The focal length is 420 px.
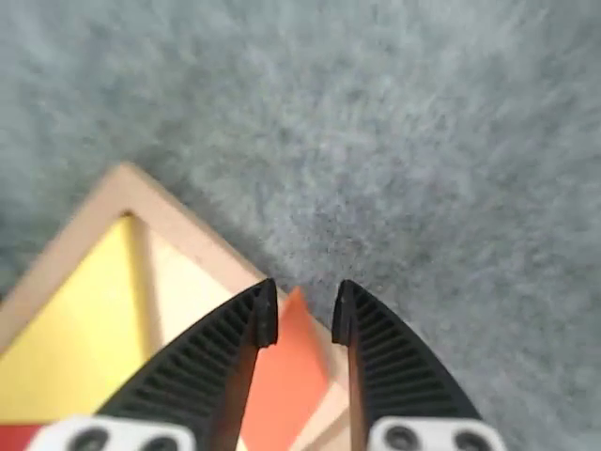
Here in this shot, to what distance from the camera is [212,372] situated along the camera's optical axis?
8.9 cm

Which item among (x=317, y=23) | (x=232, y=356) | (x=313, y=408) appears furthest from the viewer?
(x=313, y=408)

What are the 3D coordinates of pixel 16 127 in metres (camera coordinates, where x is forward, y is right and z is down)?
(0.131, -0.090, -0.030)

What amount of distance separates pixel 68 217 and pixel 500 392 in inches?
6.38

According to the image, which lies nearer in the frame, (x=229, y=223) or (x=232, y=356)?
(x=232, y=356)

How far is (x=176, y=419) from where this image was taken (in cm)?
7.7

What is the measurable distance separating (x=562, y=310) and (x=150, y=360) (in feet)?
0.445

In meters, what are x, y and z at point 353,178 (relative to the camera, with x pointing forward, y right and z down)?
(0.137, 0.014, -0.015)

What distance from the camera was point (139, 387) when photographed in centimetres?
8.2

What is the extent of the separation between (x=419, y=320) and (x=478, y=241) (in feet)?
0.111

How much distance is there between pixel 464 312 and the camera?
148 mm

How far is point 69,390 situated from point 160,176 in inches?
3.05

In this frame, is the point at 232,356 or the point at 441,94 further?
the point at 441,94

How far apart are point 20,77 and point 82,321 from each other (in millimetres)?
77

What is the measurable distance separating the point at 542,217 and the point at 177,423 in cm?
12.6

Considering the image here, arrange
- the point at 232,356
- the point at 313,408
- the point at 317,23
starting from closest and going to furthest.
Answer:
the point at 232,356
the point at 317,23
the point at 313,408

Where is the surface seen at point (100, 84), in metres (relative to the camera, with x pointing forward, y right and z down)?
(0.128, -0.063, -0.043)

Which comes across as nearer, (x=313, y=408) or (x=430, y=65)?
(x=430, y=65)

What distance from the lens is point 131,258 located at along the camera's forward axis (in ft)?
0.431

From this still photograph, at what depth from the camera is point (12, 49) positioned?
0.411 feet

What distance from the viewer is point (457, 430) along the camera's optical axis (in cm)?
7.4

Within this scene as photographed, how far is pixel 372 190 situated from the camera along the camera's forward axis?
0.452 ft

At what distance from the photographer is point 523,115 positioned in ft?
0.438
